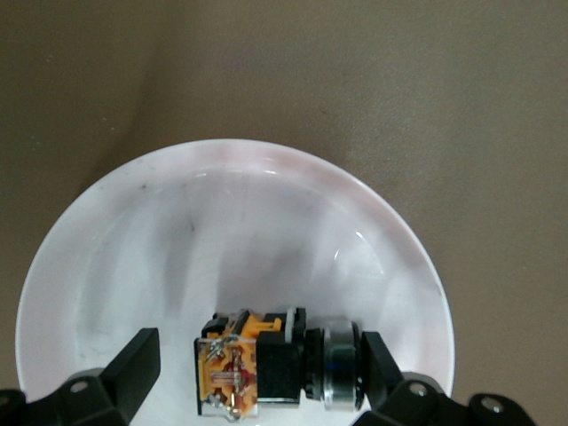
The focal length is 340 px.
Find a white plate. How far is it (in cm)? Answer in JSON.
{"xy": [200, 228], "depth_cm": 15.1}
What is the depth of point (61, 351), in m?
0.152
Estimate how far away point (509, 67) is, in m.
0.141
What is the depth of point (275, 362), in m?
0.125
